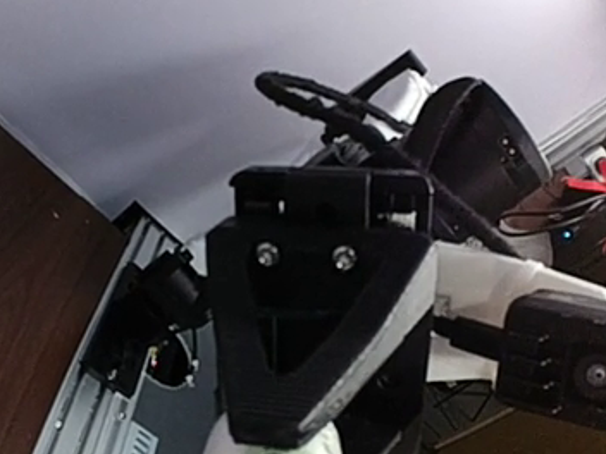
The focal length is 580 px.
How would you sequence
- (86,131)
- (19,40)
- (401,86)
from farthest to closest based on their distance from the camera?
1. (86,131)
2. (19,40)
3. (401,86)

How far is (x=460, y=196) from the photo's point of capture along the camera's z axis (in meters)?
0.240

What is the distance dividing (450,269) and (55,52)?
27.58 inches

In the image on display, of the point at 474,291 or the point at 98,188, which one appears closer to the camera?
the point at 474,291

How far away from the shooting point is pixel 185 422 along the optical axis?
66.0 centimetres

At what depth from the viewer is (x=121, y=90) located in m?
0.746

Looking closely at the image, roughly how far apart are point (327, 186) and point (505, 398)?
85mm

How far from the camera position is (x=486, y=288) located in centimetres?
18.1

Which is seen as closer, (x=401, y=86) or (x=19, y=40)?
(x=401, y=86)

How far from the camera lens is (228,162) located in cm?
80.7

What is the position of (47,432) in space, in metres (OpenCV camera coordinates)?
(-0.245, 0.198, 0.496)

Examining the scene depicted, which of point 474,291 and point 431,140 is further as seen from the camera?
point 431,140

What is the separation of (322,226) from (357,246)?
1.4 centimetres

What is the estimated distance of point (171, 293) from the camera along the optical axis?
601 millimetres

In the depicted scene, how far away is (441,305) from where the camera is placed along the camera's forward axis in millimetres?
186

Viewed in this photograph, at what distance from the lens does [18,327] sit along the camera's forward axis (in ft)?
1.781

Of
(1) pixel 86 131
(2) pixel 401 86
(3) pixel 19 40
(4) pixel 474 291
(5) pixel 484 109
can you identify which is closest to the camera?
(4) pixel 474 291

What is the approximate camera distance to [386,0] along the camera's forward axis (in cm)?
68.6

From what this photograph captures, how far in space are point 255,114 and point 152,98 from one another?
14.2 centimetres

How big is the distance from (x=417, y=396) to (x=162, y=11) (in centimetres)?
65.2

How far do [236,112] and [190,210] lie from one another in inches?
6.73

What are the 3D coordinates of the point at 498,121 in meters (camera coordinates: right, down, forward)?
(0.082, -0.045, 0.232)

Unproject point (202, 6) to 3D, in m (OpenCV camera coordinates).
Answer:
(-0.123, -0.281, 0.690)
